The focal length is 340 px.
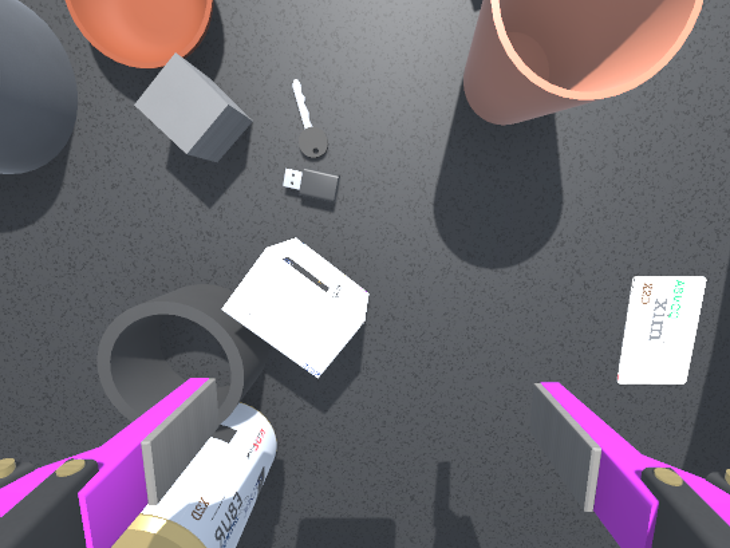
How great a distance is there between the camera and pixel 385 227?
0.24 meters

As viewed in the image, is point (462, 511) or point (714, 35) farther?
point (462, 511)

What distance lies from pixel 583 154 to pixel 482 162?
0.07 meters

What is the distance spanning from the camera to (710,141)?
8.77 inches

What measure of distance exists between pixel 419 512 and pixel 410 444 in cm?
6.7

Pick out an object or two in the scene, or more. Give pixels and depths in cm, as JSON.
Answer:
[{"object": "box", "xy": [299, 304], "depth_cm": 19.0}, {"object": "card", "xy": [661, 330], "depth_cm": 24.8}, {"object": "cup", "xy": [577, 28], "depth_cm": 18.5}, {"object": "can", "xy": [193, 519], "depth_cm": 18.0}, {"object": "cube", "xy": [193, 110], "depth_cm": 20.1}, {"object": "key", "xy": [310, 131], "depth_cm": 23.3}]

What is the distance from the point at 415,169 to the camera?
237 mm

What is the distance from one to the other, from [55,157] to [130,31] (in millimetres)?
101

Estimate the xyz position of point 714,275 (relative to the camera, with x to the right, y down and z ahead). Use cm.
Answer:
(25.7, 0.1, 23.9)

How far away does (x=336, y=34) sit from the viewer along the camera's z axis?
0.733 ft

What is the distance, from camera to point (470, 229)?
0.796 ft

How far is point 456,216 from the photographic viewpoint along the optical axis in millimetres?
241

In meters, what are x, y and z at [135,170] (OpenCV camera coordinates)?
(-0.159, -0.072, 0.247)

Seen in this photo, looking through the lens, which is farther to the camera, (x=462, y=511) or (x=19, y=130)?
(x=462, y=511)

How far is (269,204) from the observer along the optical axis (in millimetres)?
247

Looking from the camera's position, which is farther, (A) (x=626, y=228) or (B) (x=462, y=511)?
(B) (x=462, y=511)

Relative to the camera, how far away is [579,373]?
259 mm

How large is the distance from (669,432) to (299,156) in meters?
0.36
